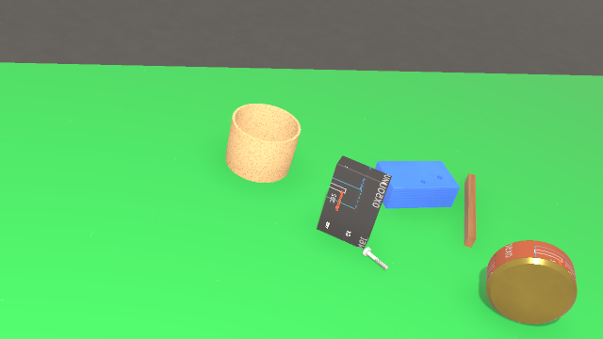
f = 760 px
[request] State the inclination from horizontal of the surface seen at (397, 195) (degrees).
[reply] about 90°
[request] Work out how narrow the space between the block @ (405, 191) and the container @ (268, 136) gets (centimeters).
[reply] about 9.8 cm
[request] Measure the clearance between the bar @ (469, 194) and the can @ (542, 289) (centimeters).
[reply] about 6.6 cm
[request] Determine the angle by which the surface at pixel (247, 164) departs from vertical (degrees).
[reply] about 2°
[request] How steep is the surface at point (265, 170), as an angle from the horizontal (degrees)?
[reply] about 88°
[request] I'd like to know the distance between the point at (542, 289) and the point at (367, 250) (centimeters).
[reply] about 17.5 cm
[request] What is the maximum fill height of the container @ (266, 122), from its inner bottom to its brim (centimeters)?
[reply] about 5.1 cm
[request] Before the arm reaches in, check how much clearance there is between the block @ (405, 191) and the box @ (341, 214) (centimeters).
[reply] about 6.6 cm
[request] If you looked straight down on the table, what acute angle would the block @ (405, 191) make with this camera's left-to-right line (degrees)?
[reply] about 17°
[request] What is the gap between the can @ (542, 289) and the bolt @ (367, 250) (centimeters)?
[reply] about 9.8 cm
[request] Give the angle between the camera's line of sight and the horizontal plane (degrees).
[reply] about 35°
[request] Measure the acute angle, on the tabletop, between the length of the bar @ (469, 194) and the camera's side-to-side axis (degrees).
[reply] about 79°
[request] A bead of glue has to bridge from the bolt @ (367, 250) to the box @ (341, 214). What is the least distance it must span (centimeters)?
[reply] about 0.5 cm
